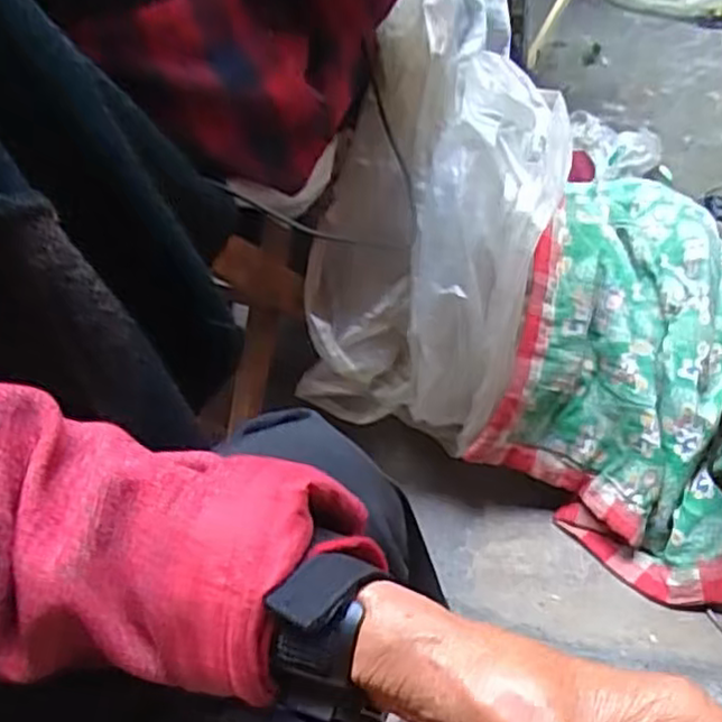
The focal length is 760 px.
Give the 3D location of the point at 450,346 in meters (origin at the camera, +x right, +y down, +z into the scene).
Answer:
(0.103, -0.011, 0.852)

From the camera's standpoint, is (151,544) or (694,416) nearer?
(151,544)

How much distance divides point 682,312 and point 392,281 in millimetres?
369

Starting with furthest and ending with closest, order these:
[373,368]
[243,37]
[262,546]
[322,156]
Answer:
1. [373,368]
2. [322,156]
3. [243,37]
4. [262,546]

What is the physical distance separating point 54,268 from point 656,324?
64.9 centimetres

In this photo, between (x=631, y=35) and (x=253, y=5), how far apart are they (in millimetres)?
1185

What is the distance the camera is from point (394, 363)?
1.013 m

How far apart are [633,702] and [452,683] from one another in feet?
0.193

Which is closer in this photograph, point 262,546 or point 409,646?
point 409,646

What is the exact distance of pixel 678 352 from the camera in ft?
2.759

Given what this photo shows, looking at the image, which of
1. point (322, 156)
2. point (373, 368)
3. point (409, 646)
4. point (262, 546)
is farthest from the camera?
point (373, 368)

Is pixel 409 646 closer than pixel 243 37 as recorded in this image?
Yes

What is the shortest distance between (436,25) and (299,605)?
0.697 m

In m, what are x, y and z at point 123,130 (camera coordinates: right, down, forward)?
(-0.170, -0.164, 0.672)

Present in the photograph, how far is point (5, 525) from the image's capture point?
0.973 feet

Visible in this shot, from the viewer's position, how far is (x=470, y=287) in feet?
2.653

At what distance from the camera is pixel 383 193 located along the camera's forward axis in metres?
0.963

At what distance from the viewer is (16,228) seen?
0.547 m

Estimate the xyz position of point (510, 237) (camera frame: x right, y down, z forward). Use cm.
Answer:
(15.5, -11.8, 78.5)

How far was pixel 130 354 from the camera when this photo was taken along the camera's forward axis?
1.995 feet

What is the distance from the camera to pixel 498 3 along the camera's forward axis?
1069mm

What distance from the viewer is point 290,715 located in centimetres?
27.7

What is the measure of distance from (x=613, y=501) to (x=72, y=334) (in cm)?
59.6
